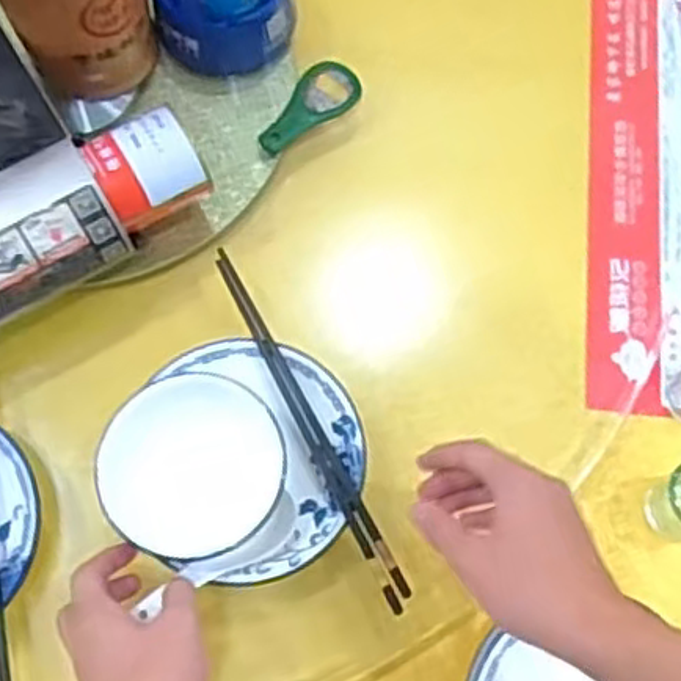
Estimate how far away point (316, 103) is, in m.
0.751
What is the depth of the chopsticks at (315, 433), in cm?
65.3
